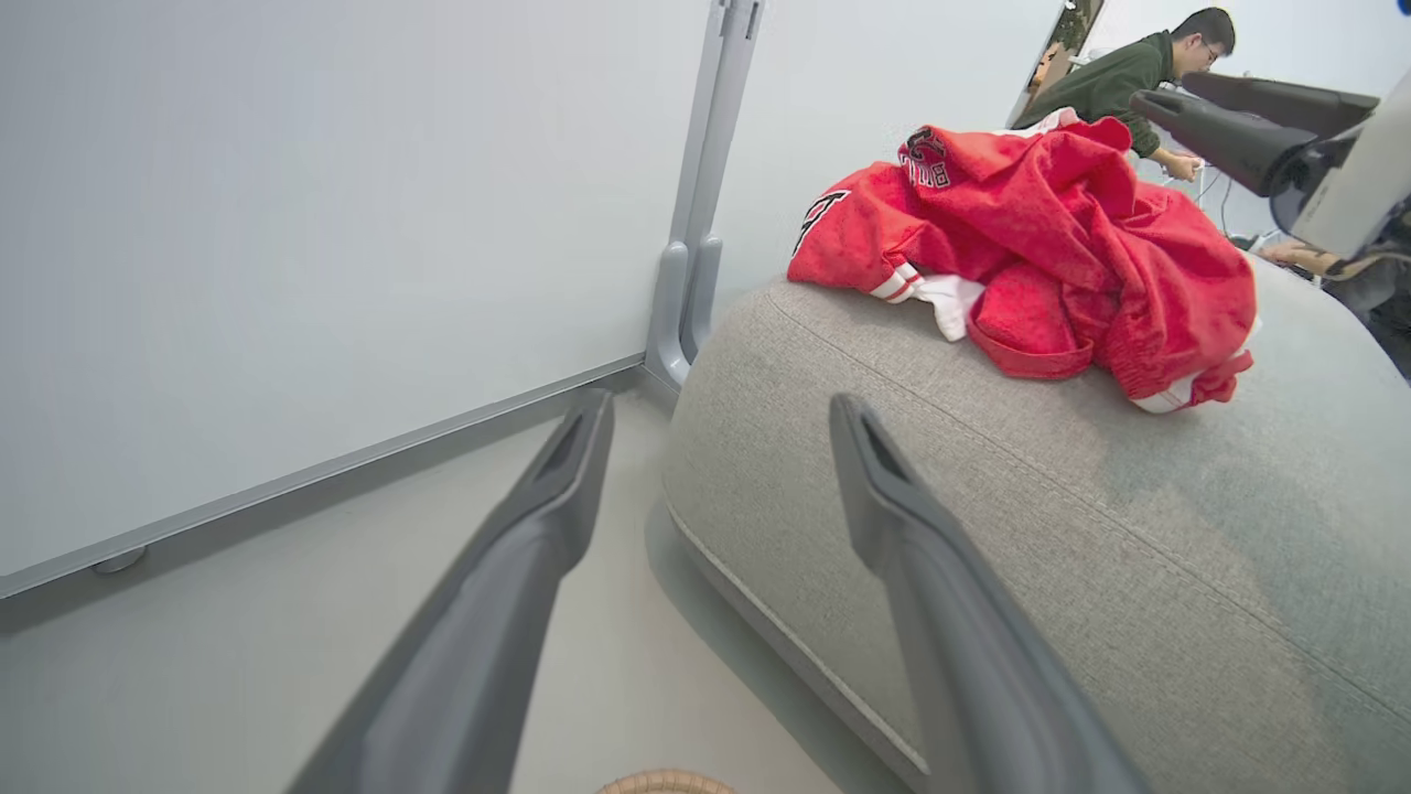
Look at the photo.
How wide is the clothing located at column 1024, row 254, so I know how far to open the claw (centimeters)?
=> Approx. 15.6 cm
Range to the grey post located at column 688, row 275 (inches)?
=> Approx. 28.4 in
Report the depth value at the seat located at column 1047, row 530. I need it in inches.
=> Approx. 11.0 in
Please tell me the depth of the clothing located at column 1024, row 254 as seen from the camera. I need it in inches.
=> Approx. 12.8 in
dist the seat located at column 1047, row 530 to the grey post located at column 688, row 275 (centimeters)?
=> Approx. 53.6 cm
